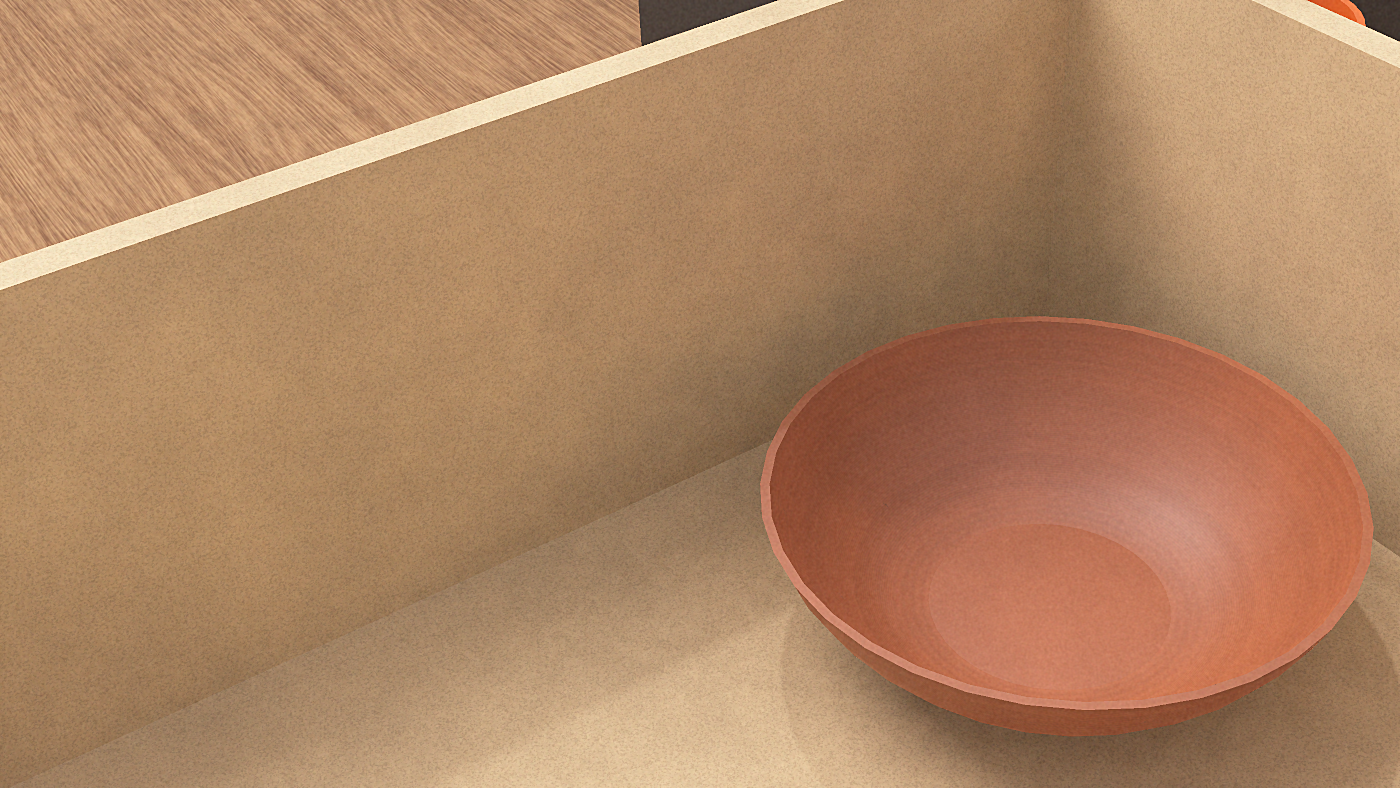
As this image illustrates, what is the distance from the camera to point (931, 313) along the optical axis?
0.711 m

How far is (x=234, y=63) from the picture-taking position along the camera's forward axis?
2671mm

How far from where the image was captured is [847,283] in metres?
0.677

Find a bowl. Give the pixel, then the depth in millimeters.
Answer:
(1065, 522), 646 millimeters

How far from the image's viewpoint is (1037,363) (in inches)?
26.03

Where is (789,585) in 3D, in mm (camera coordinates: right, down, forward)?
(30, 65, 633)

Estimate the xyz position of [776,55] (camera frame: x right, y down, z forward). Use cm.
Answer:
(2.5, -10.9, 60.4)

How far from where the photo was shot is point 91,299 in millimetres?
510

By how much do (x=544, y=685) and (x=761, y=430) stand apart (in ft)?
0.458

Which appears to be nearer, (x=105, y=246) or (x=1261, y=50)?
(x=105, y=246)

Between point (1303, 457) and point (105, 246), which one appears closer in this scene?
point (105, 246)

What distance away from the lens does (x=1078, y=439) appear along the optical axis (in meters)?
0.658

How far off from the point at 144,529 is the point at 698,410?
20.0cm

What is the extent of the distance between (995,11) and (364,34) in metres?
2.193

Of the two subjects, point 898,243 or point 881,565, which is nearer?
point 881,565

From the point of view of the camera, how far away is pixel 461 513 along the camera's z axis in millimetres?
626

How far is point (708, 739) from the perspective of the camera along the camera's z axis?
22.84 inches

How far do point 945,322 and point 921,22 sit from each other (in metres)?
0.131
